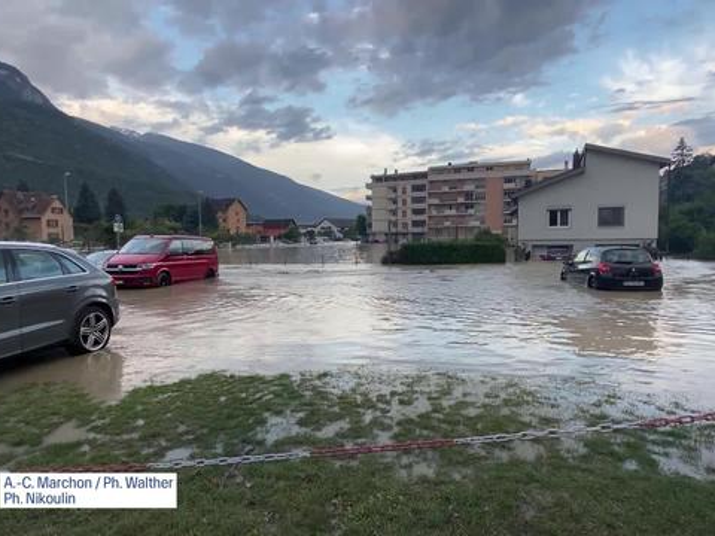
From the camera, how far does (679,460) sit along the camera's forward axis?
3892mm

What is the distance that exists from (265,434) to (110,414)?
5.02ft

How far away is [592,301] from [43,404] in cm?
1229

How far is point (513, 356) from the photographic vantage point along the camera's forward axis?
299 inches

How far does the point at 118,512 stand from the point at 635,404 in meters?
4.54

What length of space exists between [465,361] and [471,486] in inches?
159

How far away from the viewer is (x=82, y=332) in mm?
7665

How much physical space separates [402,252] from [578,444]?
28.3 meters

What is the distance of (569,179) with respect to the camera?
36.6 m

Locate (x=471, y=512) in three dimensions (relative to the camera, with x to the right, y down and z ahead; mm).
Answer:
(633, 1361, 3094)

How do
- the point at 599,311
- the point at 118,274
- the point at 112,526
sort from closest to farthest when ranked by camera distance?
the point at 112,526, the point at 599,311, the point at 118,274

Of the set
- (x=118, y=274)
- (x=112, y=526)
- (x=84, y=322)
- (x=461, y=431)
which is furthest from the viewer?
(x=118, y=274)

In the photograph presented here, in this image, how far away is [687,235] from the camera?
46.1m

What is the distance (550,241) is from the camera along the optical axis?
123 feet

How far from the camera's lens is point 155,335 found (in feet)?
30.7

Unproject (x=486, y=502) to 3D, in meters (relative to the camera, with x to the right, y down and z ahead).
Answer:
(0.74, 1.35, 3.20)

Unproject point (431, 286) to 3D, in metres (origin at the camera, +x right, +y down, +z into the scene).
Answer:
(2.46, 0.62, 18.63)

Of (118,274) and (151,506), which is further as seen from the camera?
(118,274)

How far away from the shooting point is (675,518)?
304 centimetres

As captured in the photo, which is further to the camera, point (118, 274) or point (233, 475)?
point (118, 274)

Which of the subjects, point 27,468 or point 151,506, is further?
point 27,468

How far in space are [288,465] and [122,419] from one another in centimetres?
187

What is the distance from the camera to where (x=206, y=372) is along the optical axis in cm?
661
